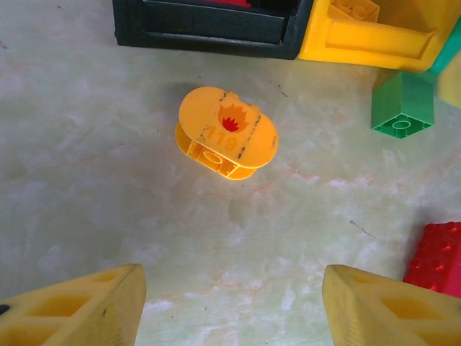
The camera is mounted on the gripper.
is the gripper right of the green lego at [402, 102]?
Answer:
no
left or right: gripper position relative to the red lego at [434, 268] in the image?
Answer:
left
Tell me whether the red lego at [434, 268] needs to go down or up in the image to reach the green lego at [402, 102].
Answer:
up
